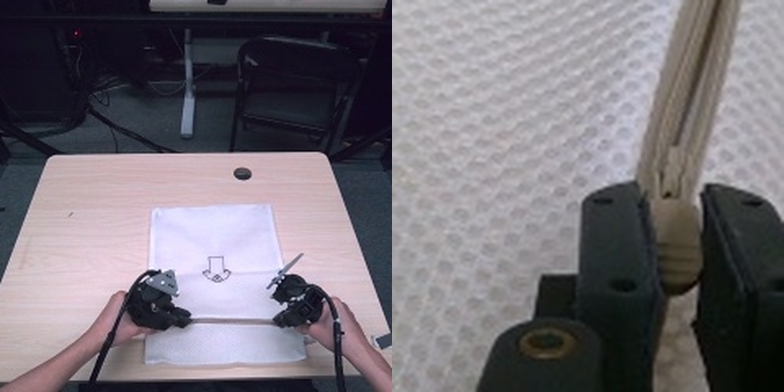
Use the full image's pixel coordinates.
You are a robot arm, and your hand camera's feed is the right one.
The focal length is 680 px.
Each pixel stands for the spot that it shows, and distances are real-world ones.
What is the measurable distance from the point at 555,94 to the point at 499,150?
18 millimetres

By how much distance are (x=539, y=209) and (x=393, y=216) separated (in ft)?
0.092

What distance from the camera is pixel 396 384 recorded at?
0.118 m

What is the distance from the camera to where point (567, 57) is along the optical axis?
0.497 ft

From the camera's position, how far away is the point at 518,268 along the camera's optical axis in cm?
13.0

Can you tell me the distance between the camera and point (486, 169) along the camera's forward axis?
5.46 inches

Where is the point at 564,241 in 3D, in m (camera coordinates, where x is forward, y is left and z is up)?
(0.130, 0.004, -0.009)

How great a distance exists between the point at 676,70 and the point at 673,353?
0.060 meters

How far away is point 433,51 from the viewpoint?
14.7 cm

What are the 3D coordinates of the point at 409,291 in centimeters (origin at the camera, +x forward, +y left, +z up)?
(12.7, 3.3, -1.8)

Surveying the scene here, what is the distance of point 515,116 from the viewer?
0.473 ft

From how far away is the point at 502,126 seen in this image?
0.468ft

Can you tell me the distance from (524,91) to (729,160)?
0.046m

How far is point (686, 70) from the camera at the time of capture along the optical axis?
14.4 centimetres

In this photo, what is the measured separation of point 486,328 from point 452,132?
0.042 meters

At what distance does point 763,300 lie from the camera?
7.7 centimetres

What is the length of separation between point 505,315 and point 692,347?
0.114ft

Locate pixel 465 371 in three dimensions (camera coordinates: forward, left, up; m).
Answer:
(0.115, 0.021, -0.030)
